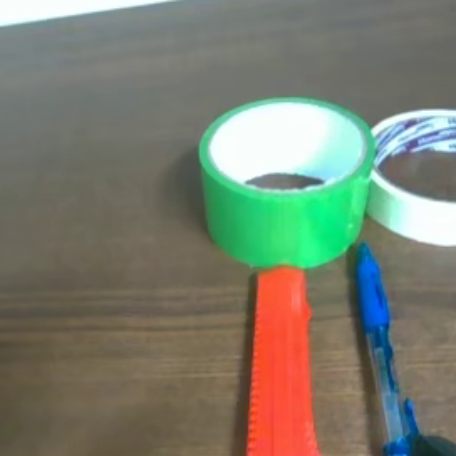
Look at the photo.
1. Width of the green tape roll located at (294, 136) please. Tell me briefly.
3.2 inches
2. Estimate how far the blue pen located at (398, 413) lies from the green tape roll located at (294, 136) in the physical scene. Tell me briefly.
The distance is about 6.7 inches.
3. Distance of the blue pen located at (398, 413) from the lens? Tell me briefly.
I'd say 8.7 inches.
